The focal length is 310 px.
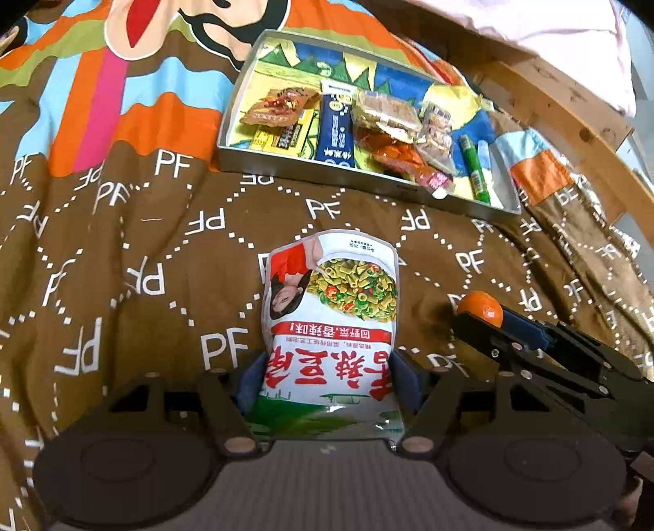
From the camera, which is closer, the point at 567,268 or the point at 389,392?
the point at 389,392

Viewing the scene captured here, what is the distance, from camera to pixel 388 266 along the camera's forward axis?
18.2 centimetres

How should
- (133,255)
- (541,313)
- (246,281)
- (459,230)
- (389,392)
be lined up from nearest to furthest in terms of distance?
(389,392) → (133,255) → (246,281) → (541,313) → (459,230)

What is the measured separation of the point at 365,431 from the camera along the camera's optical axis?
0.126 meters

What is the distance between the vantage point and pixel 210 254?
20.7 centimetres

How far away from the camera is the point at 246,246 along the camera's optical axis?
22.2cm

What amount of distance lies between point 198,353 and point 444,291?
19.0cm

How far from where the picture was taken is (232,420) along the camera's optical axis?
7.0cm

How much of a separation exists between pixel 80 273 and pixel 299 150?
0.224 meters

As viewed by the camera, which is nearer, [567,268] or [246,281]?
[246,281]

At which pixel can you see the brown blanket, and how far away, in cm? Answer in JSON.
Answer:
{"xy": [164, 253], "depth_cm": 19.0}

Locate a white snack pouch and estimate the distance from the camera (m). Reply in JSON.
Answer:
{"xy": [330, 326], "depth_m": 0.148}

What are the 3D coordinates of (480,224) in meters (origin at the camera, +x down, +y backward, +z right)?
(-0.070, -0.320, 0.176)

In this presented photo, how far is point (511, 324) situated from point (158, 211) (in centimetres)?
26.7

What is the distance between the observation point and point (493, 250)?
29.4 centimetres

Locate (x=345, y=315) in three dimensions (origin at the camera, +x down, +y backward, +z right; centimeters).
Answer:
(1.6, -15.3, 0.8)

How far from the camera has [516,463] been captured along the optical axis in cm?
4.7

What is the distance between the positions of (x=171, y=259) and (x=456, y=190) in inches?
12.64

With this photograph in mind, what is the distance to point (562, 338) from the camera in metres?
0.165
